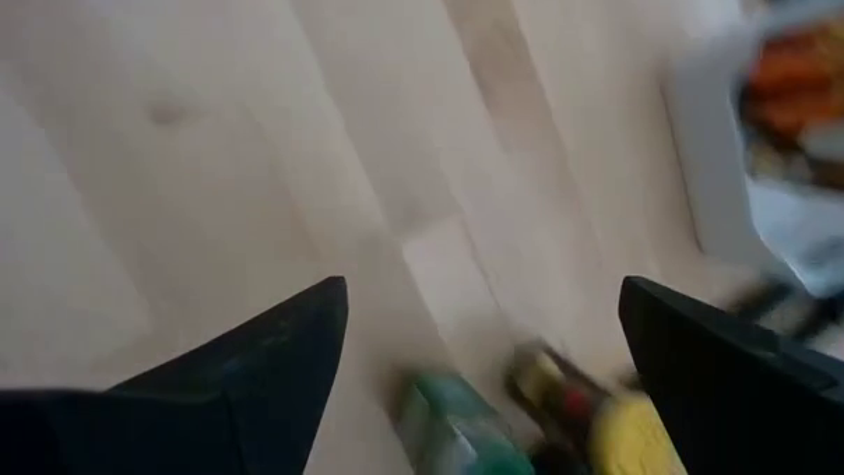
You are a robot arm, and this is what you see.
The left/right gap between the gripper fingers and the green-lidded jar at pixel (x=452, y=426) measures 0.8 cm left.
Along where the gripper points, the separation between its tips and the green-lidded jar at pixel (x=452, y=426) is 8.2 cm.
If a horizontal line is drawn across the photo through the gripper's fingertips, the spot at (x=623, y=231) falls above it.
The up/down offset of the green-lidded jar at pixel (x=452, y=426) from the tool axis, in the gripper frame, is 11.9 cm down.
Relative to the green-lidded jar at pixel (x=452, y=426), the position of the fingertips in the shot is higher.
